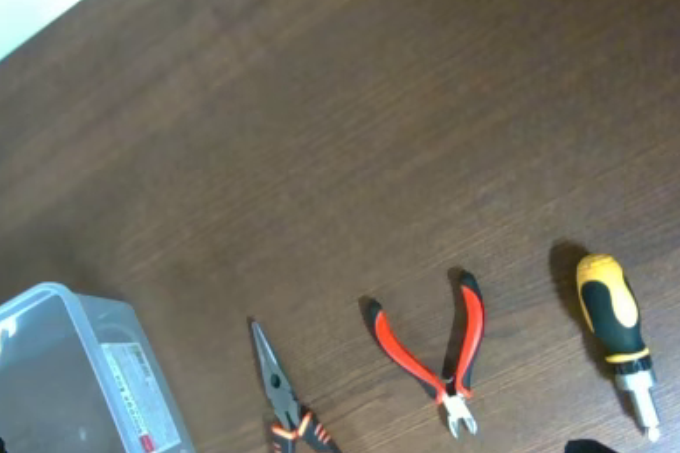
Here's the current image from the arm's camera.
Q1. Which half, bottom or top, does the handle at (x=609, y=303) occupy after the frame is given a three-quarter turn anticlockwise?
A1. bottom

Q2. Pushing it toward the image centre, which direction does the handle go: left or right?
A2. left

